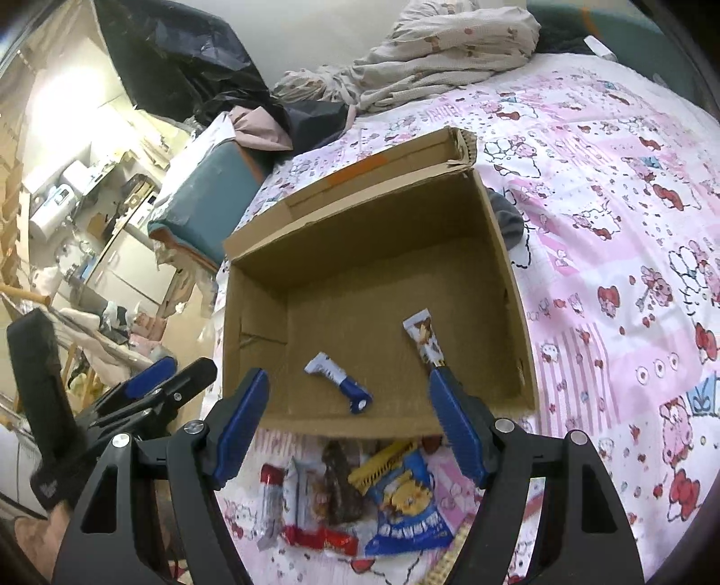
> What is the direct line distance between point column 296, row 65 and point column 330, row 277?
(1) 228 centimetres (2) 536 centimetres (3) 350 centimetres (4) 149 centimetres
(4) 149 centimetres
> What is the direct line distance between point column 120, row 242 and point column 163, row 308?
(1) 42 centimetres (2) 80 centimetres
(2) 80 centimetres
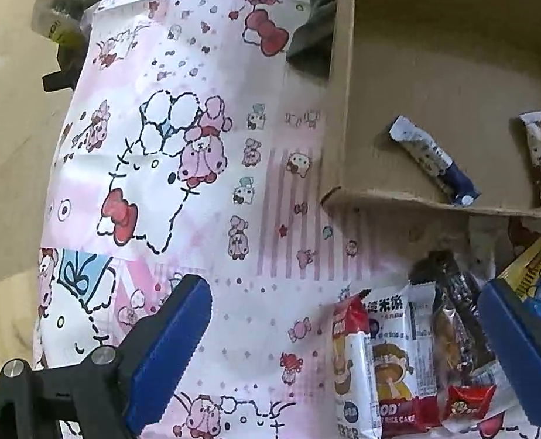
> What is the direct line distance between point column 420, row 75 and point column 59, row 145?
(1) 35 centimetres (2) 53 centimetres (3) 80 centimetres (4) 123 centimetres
(1) 35 centimetres
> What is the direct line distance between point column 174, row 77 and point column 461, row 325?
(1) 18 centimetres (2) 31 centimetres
(2) 31 centimetres
